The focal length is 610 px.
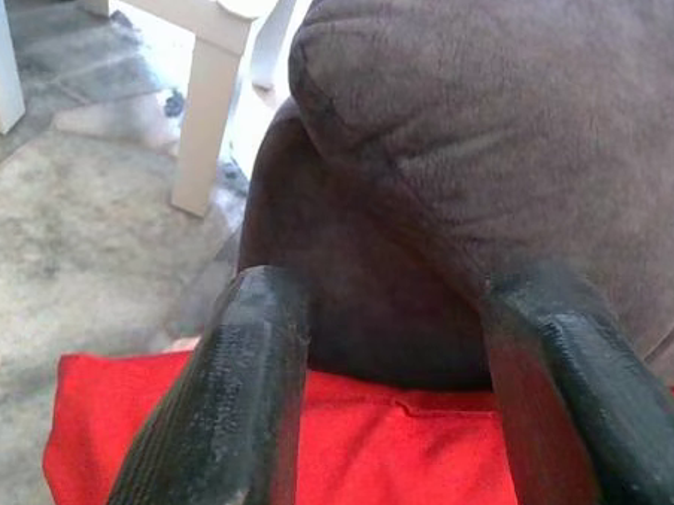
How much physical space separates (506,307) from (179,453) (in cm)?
4.7

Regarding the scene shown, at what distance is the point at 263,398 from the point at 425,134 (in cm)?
19.1

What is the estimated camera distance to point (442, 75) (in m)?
0.232

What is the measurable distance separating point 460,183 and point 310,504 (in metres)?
0.152

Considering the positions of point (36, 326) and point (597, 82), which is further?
point (36, 326)

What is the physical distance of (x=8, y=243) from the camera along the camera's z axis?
0.727 m

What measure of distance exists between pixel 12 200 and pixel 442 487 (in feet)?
2.248

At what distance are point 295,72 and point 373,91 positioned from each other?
0.043 meters

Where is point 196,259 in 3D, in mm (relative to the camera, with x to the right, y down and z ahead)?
(-183, 10, 791)

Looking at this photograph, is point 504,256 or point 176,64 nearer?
point 504,256

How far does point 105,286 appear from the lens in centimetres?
73.6

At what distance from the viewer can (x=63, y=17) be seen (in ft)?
3.016

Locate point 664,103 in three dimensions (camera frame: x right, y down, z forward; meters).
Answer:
(0.144, -0.066, 0.260)

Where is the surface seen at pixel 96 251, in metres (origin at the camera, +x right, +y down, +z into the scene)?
(-0.298, -0.001, 0.755)

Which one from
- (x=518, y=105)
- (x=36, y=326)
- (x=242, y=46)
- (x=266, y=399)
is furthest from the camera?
(x=36, y=326)

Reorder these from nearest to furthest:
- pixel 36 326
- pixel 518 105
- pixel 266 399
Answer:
pixel 266 399
pixel 518 105
pixel 36 326

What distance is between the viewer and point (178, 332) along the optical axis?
28.93 inches

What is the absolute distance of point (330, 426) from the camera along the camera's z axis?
0.944 feet

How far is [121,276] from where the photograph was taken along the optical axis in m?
0.749

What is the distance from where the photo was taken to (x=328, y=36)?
24.9cm

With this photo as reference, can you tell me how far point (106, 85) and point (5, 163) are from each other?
0.618 ft

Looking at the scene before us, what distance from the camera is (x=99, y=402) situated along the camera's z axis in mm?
294
